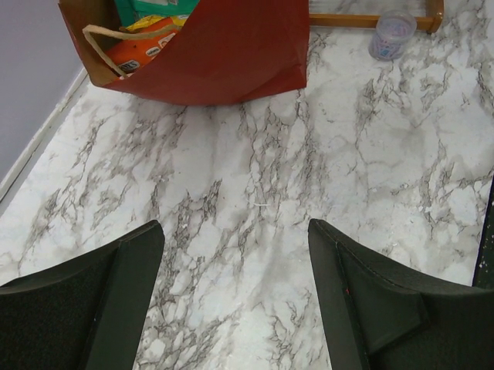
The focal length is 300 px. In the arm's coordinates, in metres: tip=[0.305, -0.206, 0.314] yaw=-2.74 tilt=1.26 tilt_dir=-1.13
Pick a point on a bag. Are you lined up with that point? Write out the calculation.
Bag: at (237, 52)
Where the gripper would land if lowered straight down: (271, 280)
Error right in the image: about -0.023 m
Error up in the image: about 0.254 m
Image right, in the arm's axes = (cos(yaw), sin(yaw)) = (cos(-2.74), sin(-2.74)) = (-0.920, -0.391)
Image up, in the arm's axes = (-sin(yaw), cos(yaw)) = (0.391, -0.920)
Move = error right * image right + error up * image up = -0.023 * (-0.920, -0.391) + 0.254 * (0.391, -0.920) = (0.120, -0.225) m
New position = tip + move = (0.305, -0.206) + (0.120, -0.225) = (0.425, -0.431) m
Distance to move = sqrt(0.120^2 + (-0.225)^2) = 0.255 m
Lined up (within 0.02 m)? 0.255 >= 0.02, so no
